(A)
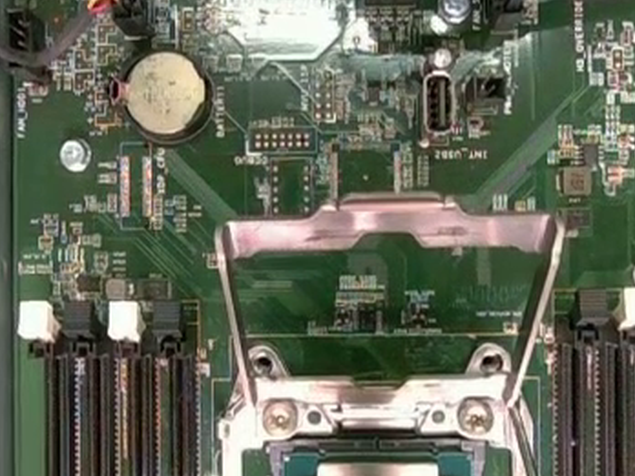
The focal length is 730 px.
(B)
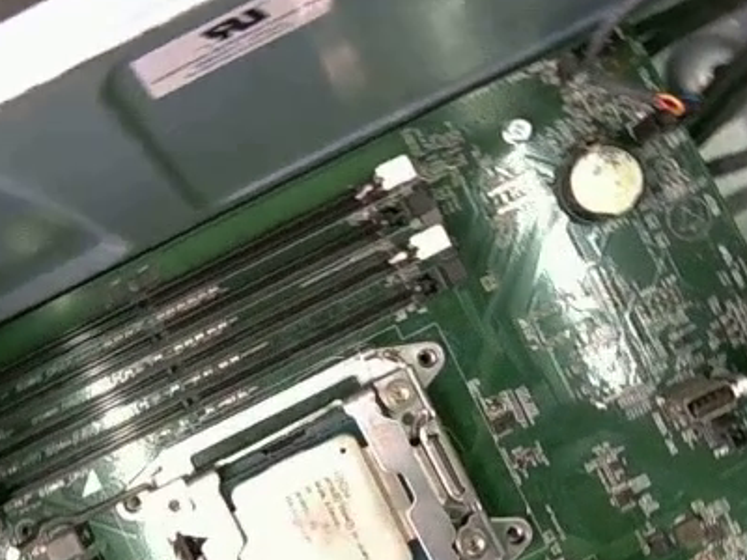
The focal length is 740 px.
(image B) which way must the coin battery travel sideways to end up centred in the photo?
left

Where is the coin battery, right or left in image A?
left

